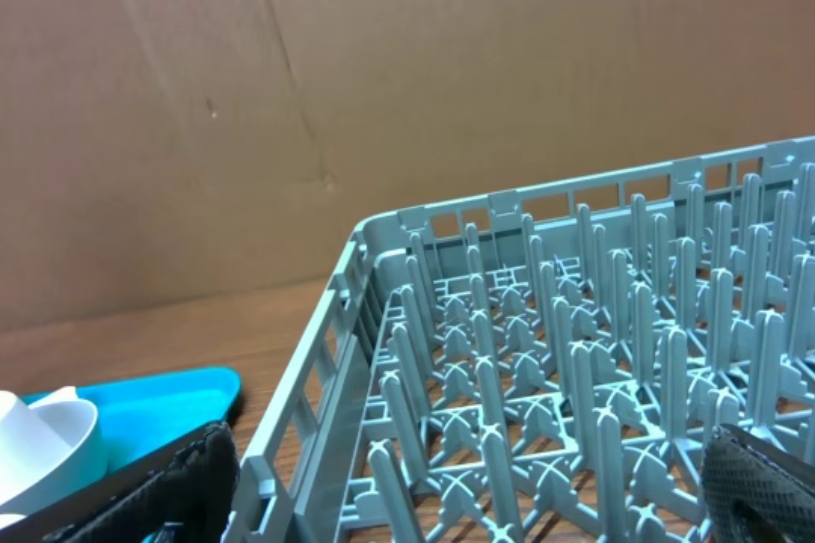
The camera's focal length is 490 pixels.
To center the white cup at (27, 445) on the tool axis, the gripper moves 30.1 cm left and 17.6 cm down.
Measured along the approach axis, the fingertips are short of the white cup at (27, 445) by 17.7 cm.
